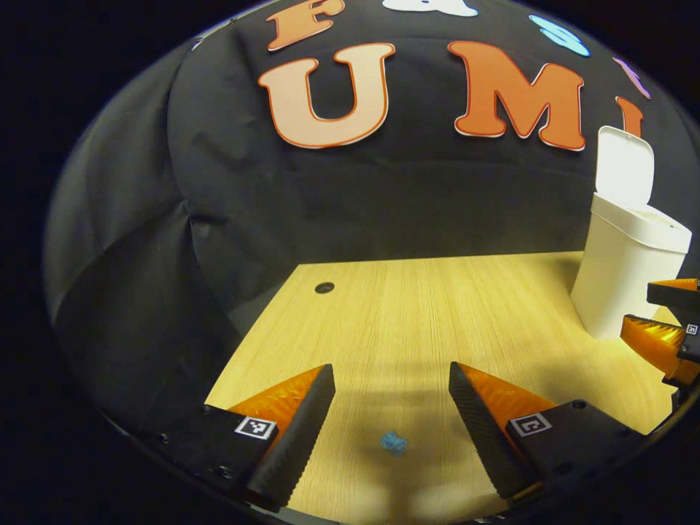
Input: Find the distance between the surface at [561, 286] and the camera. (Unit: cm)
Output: It's about 37.7 cm away.
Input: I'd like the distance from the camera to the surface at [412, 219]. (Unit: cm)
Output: Roughly 52.6 cm.
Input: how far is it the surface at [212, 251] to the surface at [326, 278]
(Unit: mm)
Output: About 362 mm apart.
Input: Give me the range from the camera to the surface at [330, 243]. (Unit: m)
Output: Depth: 0.614 m.
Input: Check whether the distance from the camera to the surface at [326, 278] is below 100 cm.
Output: yes
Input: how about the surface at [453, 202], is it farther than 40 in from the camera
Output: no
